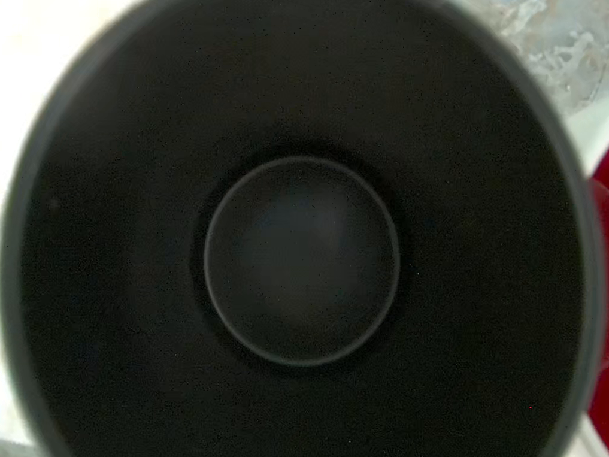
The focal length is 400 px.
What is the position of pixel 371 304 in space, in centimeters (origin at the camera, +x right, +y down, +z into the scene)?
(2.2, 2.3, 13.1)

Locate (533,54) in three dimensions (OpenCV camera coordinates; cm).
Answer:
(8.6, -6.1, 15.3)

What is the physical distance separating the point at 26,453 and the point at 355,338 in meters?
0.125

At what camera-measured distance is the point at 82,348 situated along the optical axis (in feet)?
0.238

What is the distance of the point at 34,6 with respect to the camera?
0.500ft

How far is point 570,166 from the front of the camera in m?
0.060

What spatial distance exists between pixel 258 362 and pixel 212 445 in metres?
0.037

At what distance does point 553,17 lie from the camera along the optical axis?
0.506ft

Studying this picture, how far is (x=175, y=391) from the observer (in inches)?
3.66

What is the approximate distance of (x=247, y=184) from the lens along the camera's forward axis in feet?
0.433

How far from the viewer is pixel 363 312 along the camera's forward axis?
132 mm

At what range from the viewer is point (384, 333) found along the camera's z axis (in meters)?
0.125

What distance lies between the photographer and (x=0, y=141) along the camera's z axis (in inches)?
5.91

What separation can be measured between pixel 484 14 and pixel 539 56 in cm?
2.6

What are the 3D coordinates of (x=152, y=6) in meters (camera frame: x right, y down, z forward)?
(-0.023, -0.031, 0.061)
